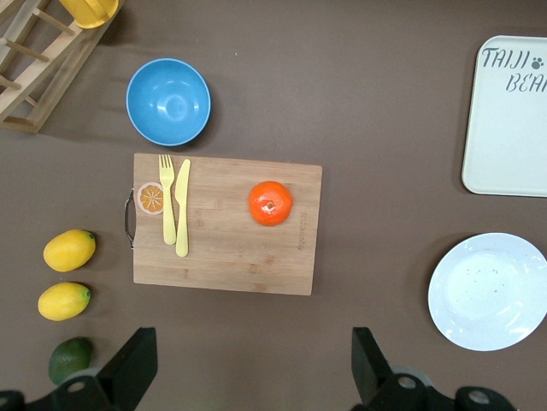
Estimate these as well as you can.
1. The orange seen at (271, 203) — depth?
53.3 centimetres.
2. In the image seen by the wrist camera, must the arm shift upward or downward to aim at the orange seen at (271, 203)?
Up.
